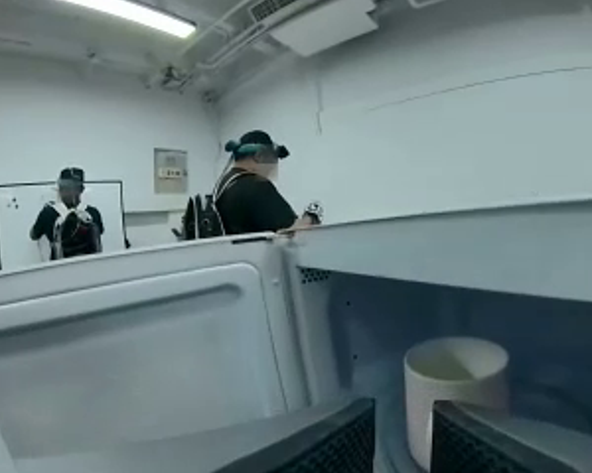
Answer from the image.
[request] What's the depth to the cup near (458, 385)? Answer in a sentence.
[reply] I'd say 0.16 m.
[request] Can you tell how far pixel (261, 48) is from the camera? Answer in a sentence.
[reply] The camera is 3.26 m from pixel (261, 48).
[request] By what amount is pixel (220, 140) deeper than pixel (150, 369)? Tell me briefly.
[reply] by 4.07 m
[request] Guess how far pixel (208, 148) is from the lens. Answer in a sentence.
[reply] I'd say 4.23 m.
